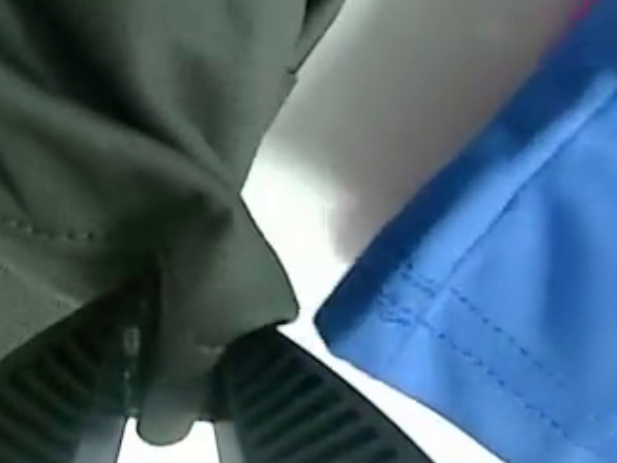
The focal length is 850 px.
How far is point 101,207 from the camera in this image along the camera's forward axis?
13.4 centimetres

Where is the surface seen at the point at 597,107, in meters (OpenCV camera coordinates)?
(0.037, -0.016, 0.115)

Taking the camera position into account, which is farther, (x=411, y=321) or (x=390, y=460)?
(x=411, y=321)

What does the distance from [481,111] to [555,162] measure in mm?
39

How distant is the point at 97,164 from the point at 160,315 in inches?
1.00

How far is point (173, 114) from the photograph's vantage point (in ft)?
0.420

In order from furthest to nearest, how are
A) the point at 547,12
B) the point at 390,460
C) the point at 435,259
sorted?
the point at 547,12 > the point at 435,259 > the point at 390,460

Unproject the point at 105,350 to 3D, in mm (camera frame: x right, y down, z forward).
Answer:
(-28, 16, 116)

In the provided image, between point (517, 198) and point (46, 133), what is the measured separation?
7.1 cm

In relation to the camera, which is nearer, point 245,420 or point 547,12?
point 245,420

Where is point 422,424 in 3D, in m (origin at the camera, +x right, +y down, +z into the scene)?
(0.022, 0.037, 0.171)

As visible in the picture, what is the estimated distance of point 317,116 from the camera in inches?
6.08

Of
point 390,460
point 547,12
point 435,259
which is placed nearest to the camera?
point 390,460

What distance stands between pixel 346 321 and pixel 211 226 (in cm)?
2.5

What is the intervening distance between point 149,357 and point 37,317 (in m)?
0.032

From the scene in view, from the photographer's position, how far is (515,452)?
5.43 inches

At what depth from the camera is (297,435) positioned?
0.103 metres

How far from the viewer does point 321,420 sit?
105 mm

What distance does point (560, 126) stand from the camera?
117 millimetres

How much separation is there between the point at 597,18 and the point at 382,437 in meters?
0.064

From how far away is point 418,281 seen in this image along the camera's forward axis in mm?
125

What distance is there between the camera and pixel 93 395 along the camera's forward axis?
0.352 ft
